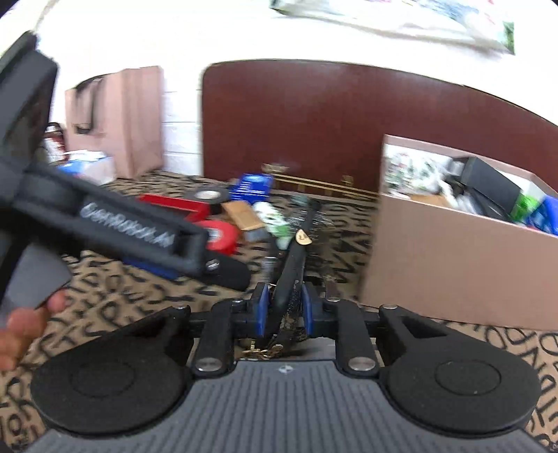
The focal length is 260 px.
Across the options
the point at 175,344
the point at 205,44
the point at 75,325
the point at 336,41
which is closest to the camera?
the point at 175,344

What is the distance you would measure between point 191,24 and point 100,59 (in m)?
0.382

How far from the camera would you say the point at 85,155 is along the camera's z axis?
45.5 cm

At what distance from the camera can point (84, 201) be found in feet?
0.237

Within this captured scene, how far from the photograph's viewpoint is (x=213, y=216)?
1.243 feet

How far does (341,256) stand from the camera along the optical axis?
0.306 meters

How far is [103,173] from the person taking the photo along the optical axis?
0.480 meters

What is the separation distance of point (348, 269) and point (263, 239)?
11.0 centimetres

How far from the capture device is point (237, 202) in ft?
1.204

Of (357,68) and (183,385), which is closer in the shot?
(183,385)

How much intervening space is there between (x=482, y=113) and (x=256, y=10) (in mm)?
453

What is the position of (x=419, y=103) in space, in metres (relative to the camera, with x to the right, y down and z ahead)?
(0.217, -0.202, 0.351)

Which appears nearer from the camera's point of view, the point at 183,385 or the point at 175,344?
the point at 183,385

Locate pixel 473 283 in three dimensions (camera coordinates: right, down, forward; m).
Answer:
(0.165, 0.050, 0.182)

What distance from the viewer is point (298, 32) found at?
37.8cm

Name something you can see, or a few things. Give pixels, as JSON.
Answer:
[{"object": "wallet", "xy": [291, 275]}]

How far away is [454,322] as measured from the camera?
21.0 cm

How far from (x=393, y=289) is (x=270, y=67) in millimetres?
418
